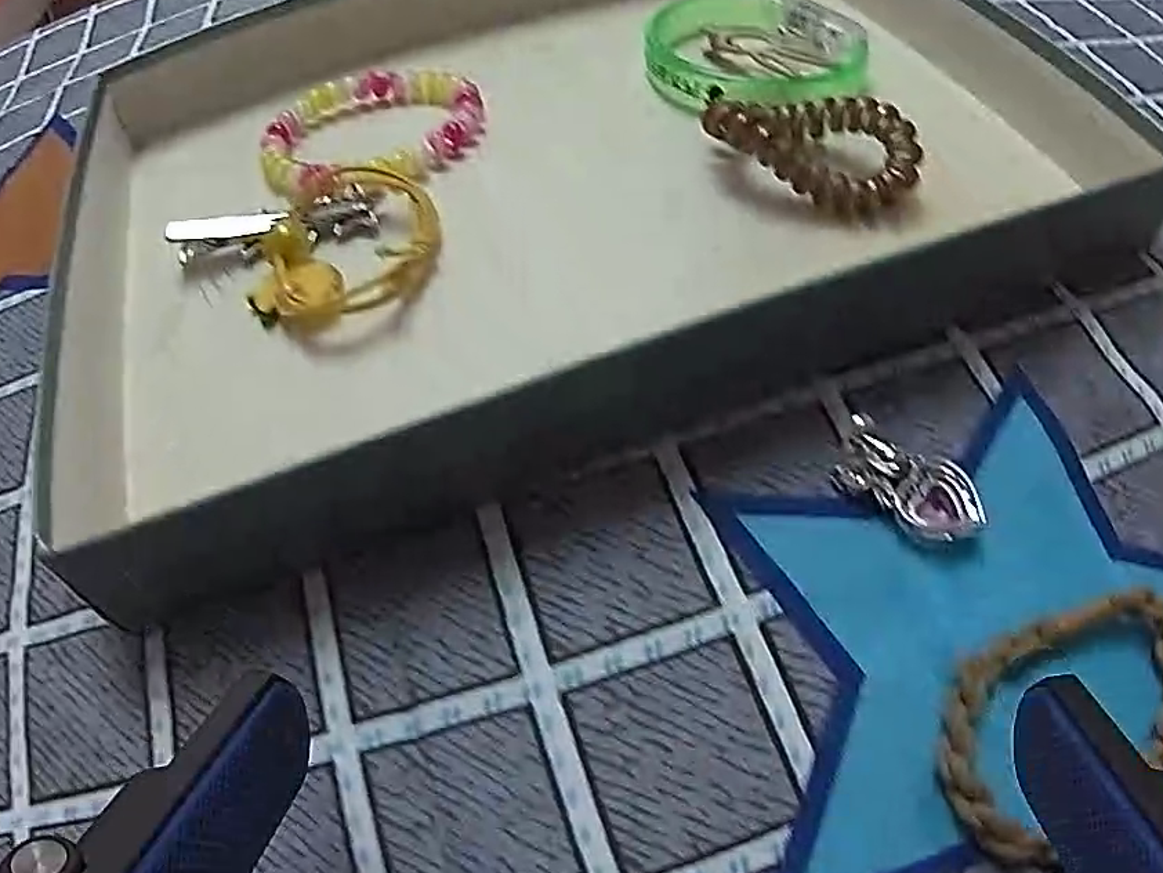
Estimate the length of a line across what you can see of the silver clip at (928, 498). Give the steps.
True size ≈ 3.3 cm
Edge pixels: (844, 456), (984, 526)
Apparent size = √((984 - 844)² + (526 - 456)²) = 157 px
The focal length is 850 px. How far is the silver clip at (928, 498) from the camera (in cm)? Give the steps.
Distance from the camera = focal length × true size / apparent size = 850 × 3.3 / 157 = 17.9 cm
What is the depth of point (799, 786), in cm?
13.9
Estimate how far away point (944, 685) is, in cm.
14.9
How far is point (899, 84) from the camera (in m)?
0.270
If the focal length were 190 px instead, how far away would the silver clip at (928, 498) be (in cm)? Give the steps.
Distance from the camera = focal length × true size / apparent size = 190 × 3.3 / 157 = 4.0 cm
